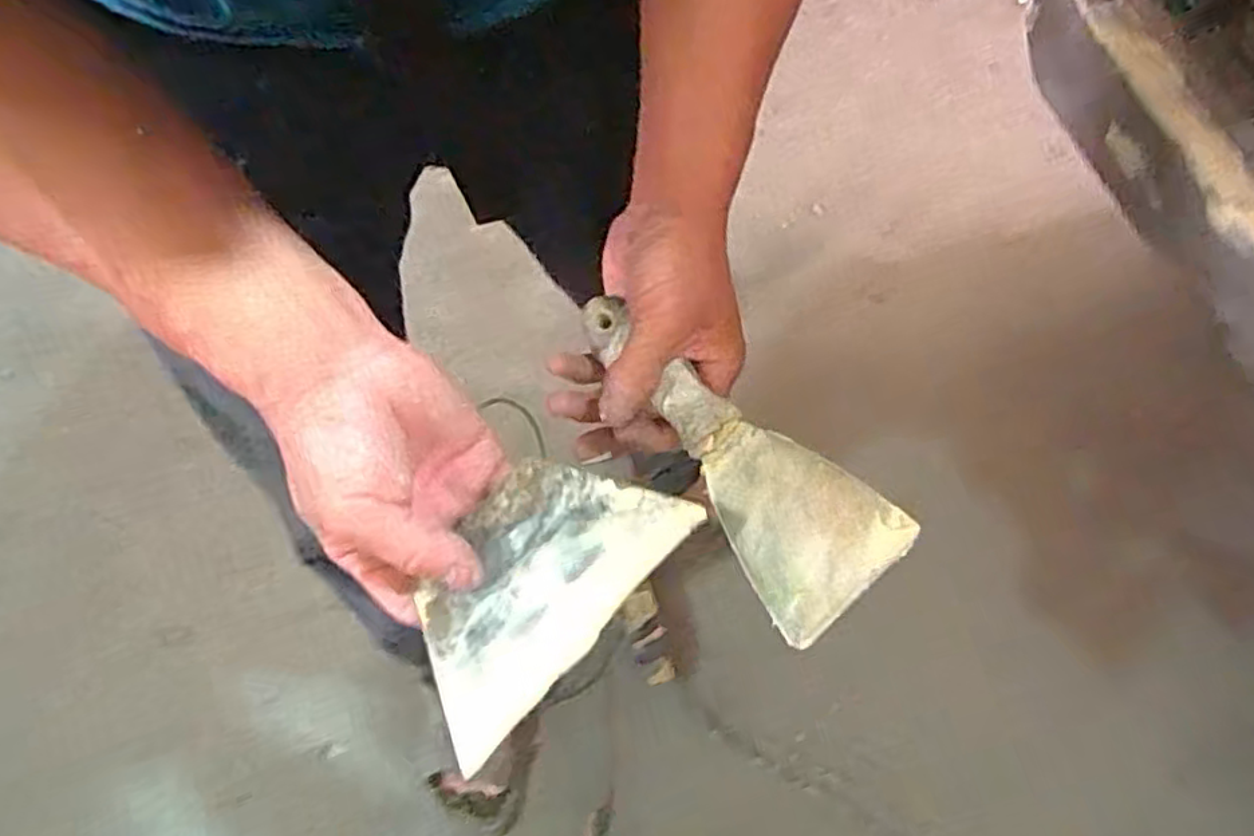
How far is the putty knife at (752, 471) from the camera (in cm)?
38.9
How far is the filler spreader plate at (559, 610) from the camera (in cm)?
34.9
